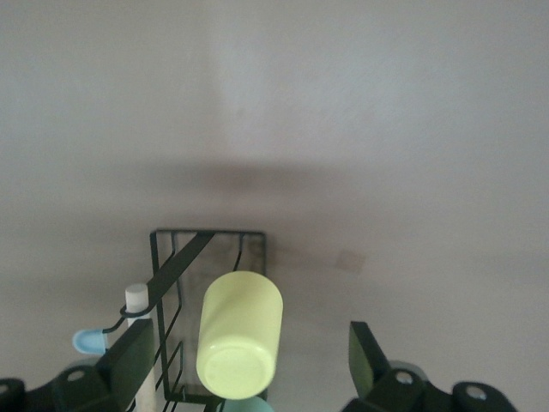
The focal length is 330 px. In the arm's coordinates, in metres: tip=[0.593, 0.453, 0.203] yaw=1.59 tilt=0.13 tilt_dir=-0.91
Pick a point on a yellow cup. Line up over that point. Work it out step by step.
Yellow cup: at (239, 333)
Spot straight below the gripper: (284, 225)
Gap right in the picture ≈ -0.021 m
Gap up in the picture ≈ -0.037 m
Picture right, in the arm's axes = (cos(yaw), sin(yaw)) = (cos(1.59), sin(1.59)) = (-0.019, 1.000)
Picture up, in the arm's axes = (-sin(yaw), cos(yaw)) = (-1.000, -0.019)
Move = gap right · picture right + gap up · picture up = -0.021 · (-0.019, 1.000) + (-0.037) · (-1.000, -0.019) = (0.037, -0.020) m
Target = tip + move = (0.593, 0.453) + (0.037, -0.020) = (0.630, 0.433) m
Length of the move = √(0.037² + (-0.020)²) = 0.042 m
Lined up before the move (within 0.02 m)? 0.042 ≥ 0.02, so no
